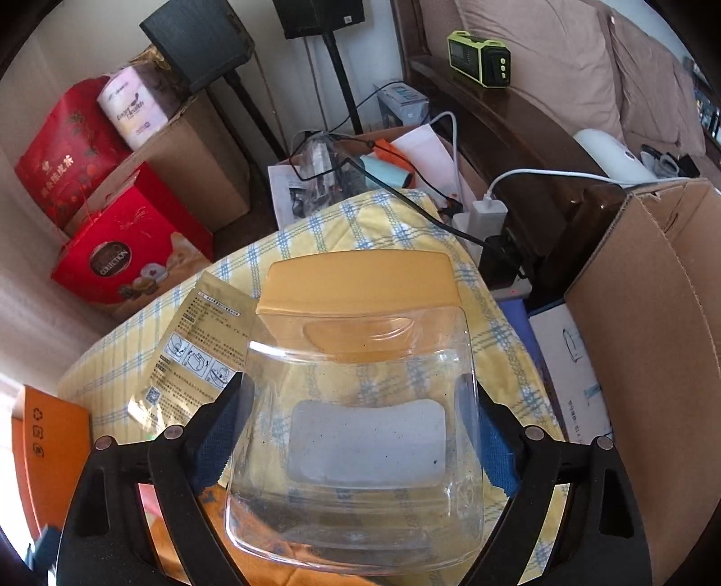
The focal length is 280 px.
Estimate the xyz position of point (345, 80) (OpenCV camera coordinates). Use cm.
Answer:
(-2.0, -56.0, 55.1)

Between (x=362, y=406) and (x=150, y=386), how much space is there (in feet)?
0.495

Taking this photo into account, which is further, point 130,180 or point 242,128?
point 242,128

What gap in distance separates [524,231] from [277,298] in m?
0.360

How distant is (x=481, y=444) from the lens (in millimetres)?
77

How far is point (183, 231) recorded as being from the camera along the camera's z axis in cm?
41.4

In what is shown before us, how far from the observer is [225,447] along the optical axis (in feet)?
0.253

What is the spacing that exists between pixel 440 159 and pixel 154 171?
53.8 centimetres

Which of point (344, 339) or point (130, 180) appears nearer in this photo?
point (344, 339)

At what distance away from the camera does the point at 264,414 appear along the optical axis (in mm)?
93

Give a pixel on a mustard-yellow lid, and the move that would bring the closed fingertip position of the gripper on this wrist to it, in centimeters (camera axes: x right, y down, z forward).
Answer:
(359, 284), offset (0.1, -4.3, -1.5)

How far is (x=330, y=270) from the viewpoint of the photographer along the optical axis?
121 mm

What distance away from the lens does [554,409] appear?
184 millimetres

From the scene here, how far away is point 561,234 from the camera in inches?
9.93

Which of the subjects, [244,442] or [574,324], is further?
[574,324]

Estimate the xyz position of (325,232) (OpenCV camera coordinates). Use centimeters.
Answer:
(-2.2, -5.1, 21.1)

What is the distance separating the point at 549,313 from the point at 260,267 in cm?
26.4

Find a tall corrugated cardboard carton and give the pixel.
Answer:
[654, 361]

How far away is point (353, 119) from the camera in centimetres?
65.4
